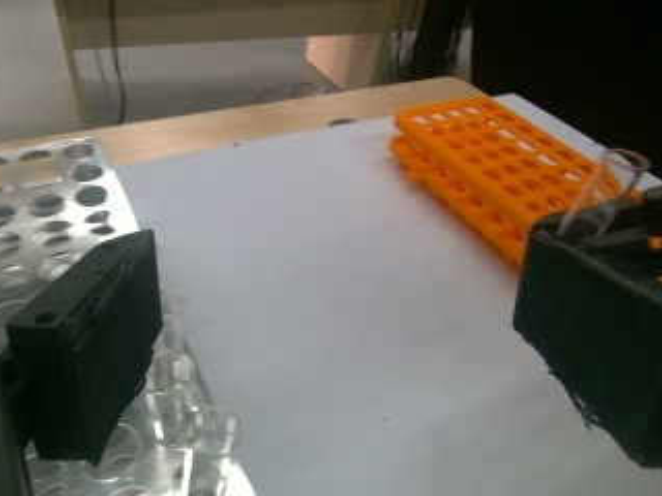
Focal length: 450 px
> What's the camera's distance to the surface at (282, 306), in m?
approximately 0.294 m
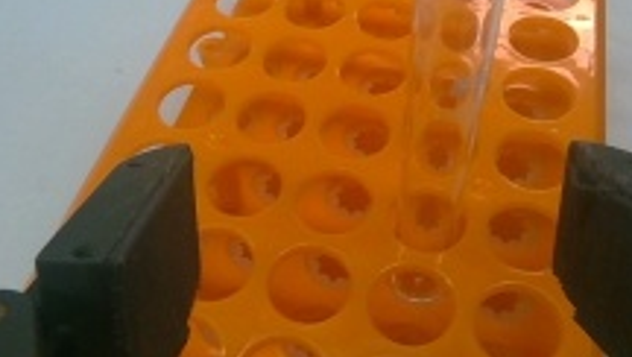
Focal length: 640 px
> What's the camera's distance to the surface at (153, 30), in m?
approximately 0.267 m
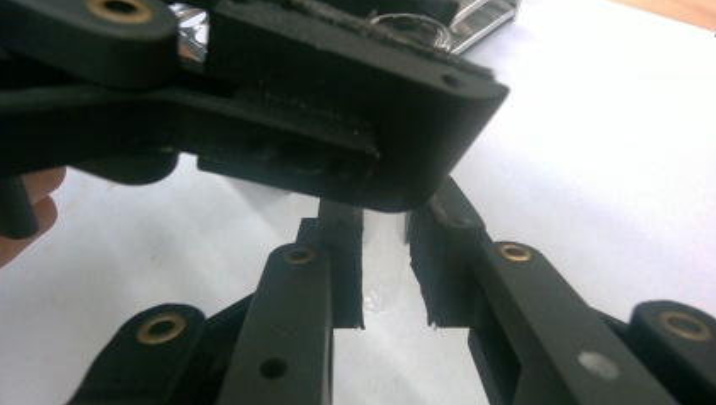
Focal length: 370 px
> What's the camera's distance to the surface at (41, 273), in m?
approximately 0.206 m
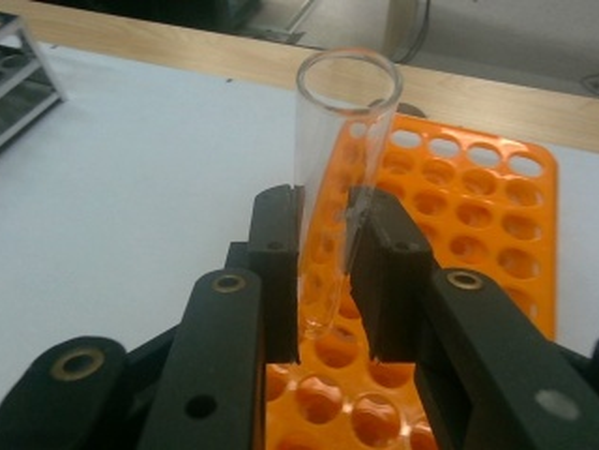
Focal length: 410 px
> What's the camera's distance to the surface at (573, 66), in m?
approximately 1.513 m
